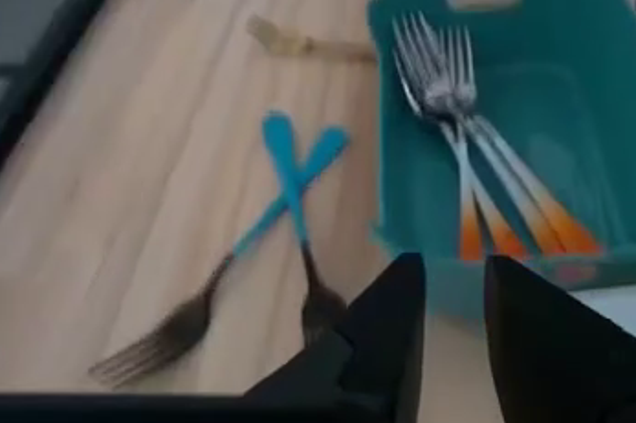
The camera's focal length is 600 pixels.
* **the blue-handled utensil near (281, 145) side relative to gripper (left/right):** left
* **the teal tray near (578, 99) distance (gripper tips) (centimetres):** 30.3
* **the fork near (182, 326) forward offset from the jaw tips along the gripper's pointing direction (centimetres):** 17.9
* **the fork near (182, 326) height off gripper centerline, wrist view (centimetres):** down by 12.7
* **TCP to the blue-handled utensil near (281, 145) along tool axis (centimetres):** 28.2
